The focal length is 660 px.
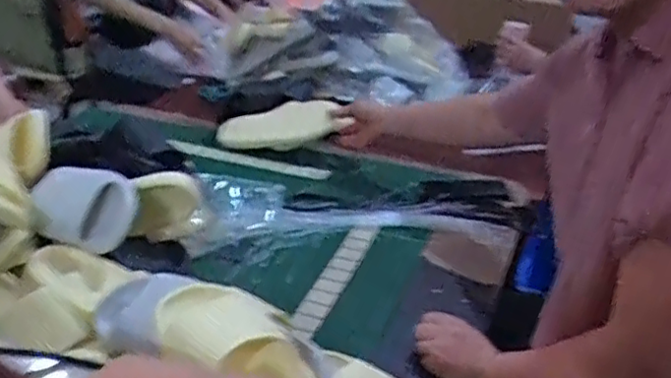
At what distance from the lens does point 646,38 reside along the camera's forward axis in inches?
28.25

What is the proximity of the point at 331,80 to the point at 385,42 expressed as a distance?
0.242 metres

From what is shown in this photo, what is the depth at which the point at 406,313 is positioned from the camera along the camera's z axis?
3.365ft

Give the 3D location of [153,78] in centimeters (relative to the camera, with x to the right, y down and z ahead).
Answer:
(-59.8, -36.5, 216.7)

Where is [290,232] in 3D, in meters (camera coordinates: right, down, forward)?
(-0.078, 0.076, 1.145)

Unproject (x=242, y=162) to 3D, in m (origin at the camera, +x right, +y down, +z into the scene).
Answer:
(-0.199, -0.056, 1.407)

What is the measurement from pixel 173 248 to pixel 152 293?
0.314 metres

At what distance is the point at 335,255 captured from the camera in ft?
3.626

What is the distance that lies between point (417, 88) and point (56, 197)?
1.177 m

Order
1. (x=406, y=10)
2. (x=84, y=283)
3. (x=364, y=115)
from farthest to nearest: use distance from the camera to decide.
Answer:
(x=406, y=10) → (x=364, y=115) → (x=84, y=283)

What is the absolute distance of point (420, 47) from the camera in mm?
2154

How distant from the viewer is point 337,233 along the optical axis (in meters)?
1.141

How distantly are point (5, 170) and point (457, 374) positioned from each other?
657 mm

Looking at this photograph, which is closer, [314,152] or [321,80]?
[314,152]

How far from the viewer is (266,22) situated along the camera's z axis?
1.990m

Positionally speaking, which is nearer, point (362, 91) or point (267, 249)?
point (267, 249)

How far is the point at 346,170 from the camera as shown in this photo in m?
1.430

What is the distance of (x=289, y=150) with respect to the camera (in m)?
1.506

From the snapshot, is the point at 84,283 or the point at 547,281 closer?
the point at 84,283

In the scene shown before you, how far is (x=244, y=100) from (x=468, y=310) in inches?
38.00

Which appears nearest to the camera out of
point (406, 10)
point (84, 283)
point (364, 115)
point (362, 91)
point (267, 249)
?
point (84, 283)

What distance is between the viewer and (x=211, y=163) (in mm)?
1421

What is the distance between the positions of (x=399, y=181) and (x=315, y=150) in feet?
0.737
